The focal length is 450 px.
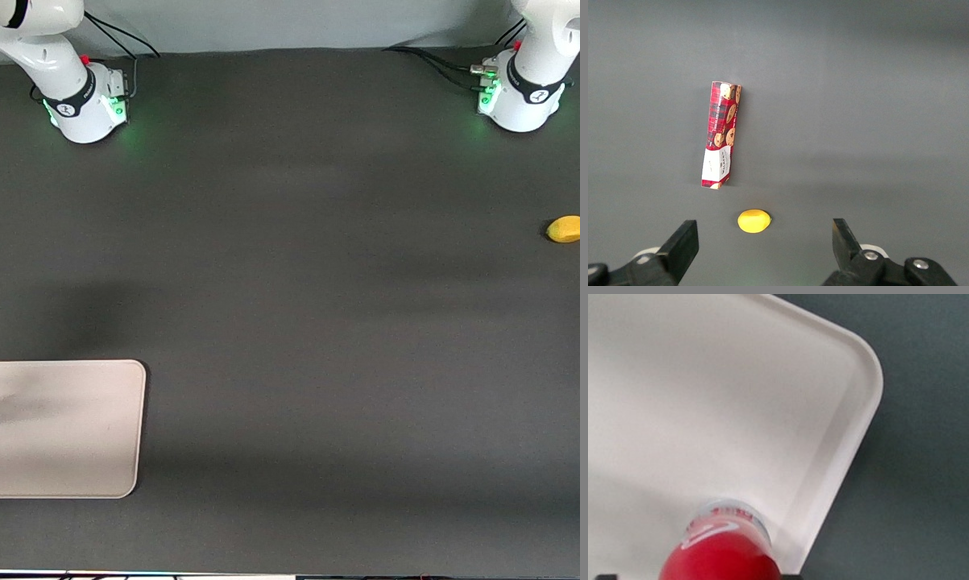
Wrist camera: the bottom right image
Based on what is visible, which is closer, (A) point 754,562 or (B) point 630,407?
(A) point 754,562

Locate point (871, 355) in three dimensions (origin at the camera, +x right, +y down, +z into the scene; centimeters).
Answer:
(5.6, -5.1, 29.0)

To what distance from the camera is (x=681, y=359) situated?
0.283 m

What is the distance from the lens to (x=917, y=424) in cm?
29.9

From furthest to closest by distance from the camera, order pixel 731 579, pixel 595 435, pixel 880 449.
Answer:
pixel 880 449, pixel 595 435, pixel 731 579

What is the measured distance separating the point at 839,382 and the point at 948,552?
0.128 meters

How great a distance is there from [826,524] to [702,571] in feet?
0.502

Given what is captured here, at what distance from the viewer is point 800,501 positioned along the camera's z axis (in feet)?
0.948

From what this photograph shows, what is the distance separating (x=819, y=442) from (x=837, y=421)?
0.057 feet

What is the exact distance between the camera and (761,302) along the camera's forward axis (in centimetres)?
28.9

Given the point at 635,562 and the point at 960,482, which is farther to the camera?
the point at 960,482

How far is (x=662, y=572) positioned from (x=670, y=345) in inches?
6.38

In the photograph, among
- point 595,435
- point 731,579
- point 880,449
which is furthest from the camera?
point 880,449

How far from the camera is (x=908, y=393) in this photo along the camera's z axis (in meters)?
0.299

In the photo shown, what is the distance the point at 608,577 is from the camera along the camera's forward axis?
0.469ft

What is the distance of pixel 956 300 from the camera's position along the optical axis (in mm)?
305

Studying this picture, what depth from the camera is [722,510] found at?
255 millimetres

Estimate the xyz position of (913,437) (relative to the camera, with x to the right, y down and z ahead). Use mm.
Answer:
(84, 0, 299)

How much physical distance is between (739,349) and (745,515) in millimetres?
106

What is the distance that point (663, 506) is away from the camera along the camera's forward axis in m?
0.279

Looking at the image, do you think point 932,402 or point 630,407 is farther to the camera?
point 932,402

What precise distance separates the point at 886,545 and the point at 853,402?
3.65 inches

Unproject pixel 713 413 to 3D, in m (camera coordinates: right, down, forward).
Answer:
(-0.042, -0.014, 0.284)
